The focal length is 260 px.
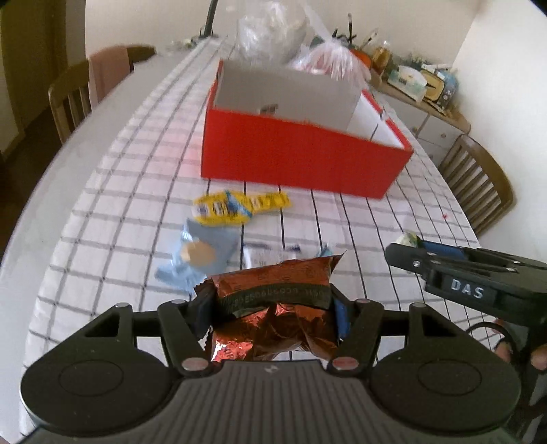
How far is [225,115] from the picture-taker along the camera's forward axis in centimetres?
24.5

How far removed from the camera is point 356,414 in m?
0.04

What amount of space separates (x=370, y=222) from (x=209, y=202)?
221mm

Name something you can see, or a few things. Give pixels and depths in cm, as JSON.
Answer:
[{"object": "yellow snack packet", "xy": [236, 206], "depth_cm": 29.2}, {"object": "crumpled brown foil snack packet", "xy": [273, 293], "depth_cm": 11.6}, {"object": "small white wrapper", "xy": [269, 254], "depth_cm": 25.6}, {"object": "blue snack packet", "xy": [202, 256], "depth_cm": 23.3}]

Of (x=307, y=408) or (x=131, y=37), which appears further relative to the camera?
(x=131, y=37)

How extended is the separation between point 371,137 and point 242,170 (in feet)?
0.80

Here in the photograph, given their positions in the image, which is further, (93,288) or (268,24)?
(268,24)

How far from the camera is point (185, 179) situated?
1.030ft

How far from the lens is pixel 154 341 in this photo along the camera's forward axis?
0.19m

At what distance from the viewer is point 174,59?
609 mm

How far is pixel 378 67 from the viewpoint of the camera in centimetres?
81.1

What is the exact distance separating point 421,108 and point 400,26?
44.9cm

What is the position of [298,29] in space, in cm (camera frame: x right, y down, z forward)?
(8.3, -58.9, 59.0)

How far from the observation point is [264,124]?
10.06 inches

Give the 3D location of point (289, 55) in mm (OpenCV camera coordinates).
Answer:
(56, -507, 629)

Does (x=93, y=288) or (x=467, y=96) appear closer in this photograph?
(x=93, y=288)

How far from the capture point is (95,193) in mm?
266

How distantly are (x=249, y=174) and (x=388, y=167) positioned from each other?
0.19 meters
